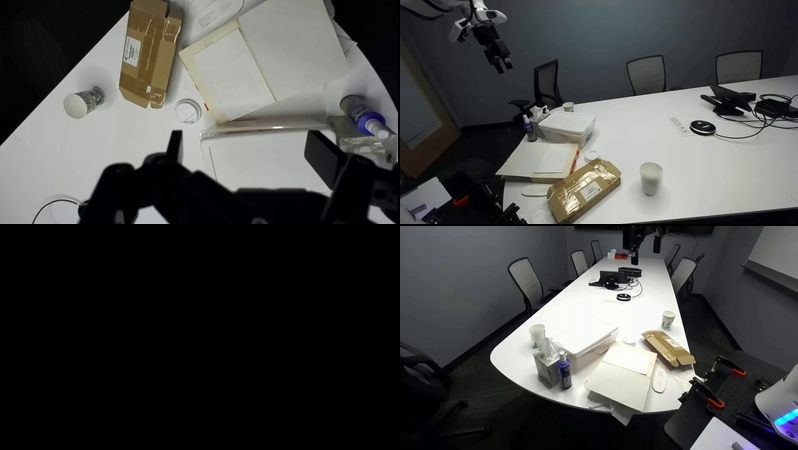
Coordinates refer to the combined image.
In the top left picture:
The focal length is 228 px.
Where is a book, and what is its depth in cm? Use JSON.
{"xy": [292, 46], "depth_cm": 55.3}
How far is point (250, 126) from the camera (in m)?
0.62
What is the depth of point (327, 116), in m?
0.62
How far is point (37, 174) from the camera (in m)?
1.03
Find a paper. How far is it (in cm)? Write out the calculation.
Pixel: (233, 70)
Edges: (214, 42), (249, 112)
Span in pixels = sqrt((249 - 214)^2 + (112 - 42)^2) = 78 px
True span: about 21.2 cm
Depth = focal length * true span / span in pixels = 228 * 21.2 / 78 = 62.0 cm
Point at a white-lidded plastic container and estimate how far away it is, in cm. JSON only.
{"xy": [264, 158], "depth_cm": 59.0}
